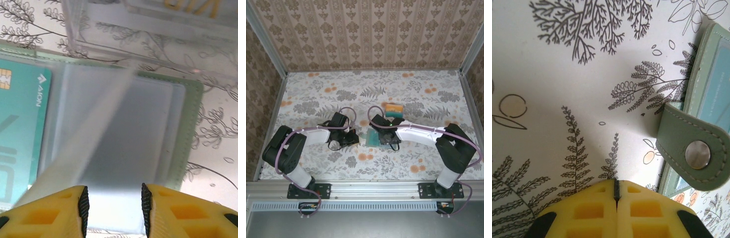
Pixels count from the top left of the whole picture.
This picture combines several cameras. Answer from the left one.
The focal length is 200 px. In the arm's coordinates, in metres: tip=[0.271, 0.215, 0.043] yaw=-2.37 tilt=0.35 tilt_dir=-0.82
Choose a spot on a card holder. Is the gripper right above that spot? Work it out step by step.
Card holder: pixel (191, 120)
Going straight down, the gripper lands at: (114, 170)
Gap right in the image ≈ 0.050 m
Gap up in the image ≈ 0.031 m
Image right, in the arm's axes = (cos(yaw), sin(yaw)) = (cos(-2.37), sin(-2.37)) = (-0.717, -0.697)
Image up, in the arm's axes = (-sin(yaw), cos(yaw)) = (0.697, -0.717)
Move = gap right * image right + gap up * image up = 0.050 * (-0.717, -0.697) + 0.031 * (0.697, -0.717) = (-0.014, -0.057) m
New position = tip + move = (0.271, 0.215) + (-0.014, -0.057) = (0.257, 0.158) m
Length of the move = sqrt((-0.014)^2 + (-0.057)^2) = 0.059 m
Lined up (within 0.02 m)? 0.059 >= 0.02, so no
